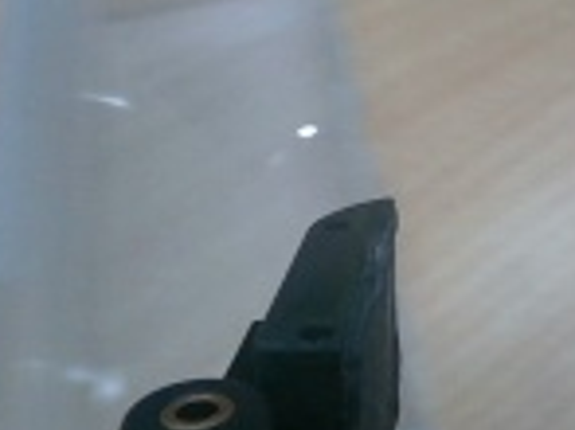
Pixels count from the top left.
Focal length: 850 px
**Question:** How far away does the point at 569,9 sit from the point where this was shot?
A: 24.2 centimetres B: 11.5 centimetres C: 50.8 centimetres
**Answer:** A

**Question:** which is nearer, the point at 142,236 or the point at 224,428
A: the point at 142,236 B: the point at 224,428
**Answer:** B

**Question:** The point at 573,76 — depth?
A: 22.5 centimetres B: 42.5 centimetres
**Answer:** A

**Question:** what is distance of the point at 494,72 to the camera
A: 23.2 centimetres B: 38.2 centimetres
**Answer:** A

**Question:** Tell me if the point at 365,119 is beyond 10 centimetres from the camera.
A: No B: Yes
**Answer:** B

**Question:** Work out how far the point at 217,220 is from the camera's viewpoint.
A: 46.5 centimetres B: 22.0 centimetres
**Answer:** B

